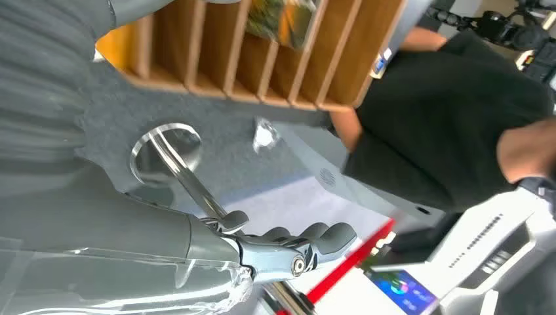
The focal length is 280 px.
Euclidean distance the surface at (466, 139) to the surface at (381, 195) (inches): 19
viewer distance to the surface at (461, 124) (inches): 24
closest between the surface at (442, 126) and the surface at (212, 31): surface at (212, 31)
camera proximity the surface at (381, 195) vs the surface at (444, 114): surface at (444, 114)
distance from camera to the surface at (466, 139) (inches): 23
the surface at (379, 195) camera depth (inches): 41
the surface at (444, 114) to the surface at (379, 195) dist (inches): 19
